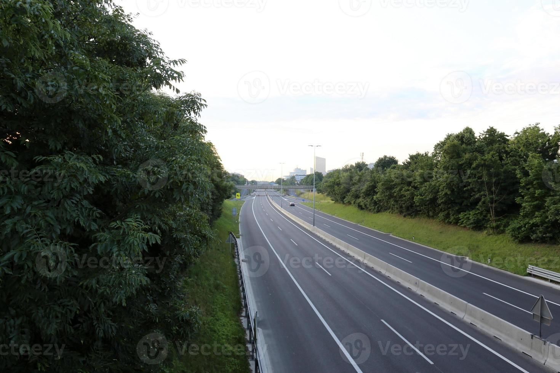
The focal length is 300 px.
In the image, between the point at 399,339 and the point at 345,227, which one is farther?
the point at 345,227

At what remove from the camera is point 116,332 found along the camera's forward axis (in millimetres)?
4645

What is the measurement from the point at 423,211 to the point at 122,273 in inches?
1353

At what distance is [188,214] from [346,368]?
667 cm

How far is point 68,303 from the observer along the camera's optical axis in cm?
372

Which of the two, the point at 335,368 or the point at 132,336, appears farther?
the point at 335,368

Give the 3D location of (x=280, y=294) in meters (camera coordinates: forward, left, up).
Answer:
(15.32, -0.05, -5.60)

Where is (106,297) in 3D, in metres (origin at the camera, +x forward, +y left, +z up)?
(4.36, 2.54, -1.64)

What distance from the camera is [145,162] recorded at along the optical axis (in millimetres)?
5027

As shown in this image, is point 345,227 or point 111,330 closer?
point 111,330

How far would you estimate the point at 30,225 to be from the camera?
3434mm

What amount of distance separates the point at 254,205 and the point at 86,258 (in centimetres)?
6757

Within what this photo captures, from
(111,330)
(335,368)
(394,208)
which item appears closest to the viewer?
(111,330)

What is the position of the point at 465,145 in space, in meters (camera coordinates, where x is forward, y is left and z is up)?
(28.19, -17.65, 3.89)

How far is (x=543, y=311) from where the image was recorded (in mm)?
8898

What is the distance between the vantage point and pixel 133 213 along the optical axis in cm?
454

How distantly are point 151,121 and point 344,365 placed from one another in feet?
29.1

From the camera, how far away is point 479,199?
2691 cm

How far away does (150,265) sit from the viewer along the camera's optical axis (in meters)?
6.55

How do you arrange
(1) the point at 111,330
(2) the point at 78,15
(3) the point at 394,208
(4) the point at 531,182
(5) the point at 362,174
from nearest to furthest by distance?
1. (1) the point at 111,330
2. (2) the point at 78,15
3. (4) the point at 531,182
4. (3) the point at 394,208
5. (5) the point at 362,174

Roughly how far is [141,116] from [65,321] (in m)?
3.92

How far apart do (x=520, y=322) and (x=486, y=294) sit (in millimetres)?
3418

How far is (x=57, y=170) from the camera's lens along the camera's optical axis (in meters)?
3.78
